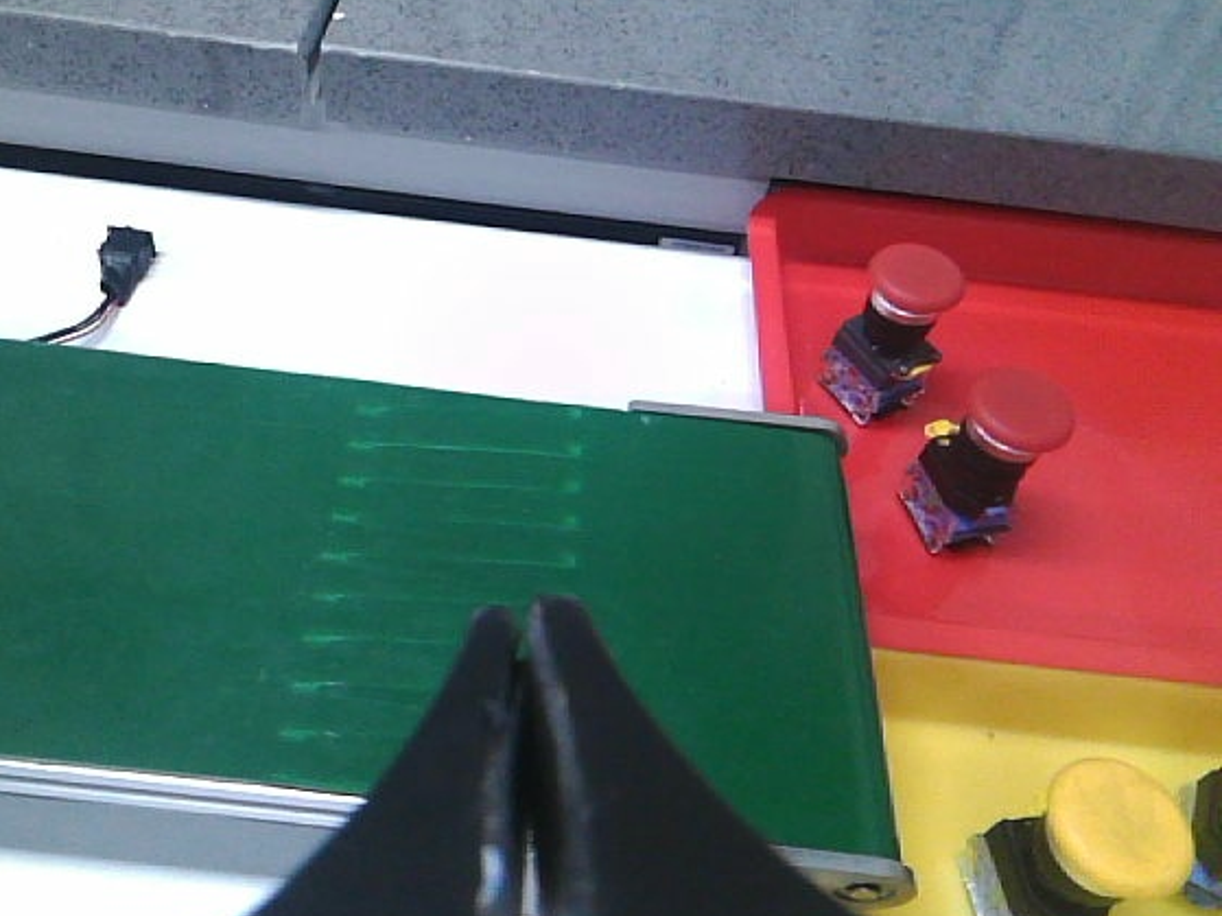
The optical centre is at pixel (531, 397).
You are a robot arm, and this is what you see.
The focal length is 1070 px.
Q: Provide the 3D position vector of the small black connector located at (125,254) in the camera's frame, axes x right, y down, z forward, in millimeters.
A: (-190, -67, 506)
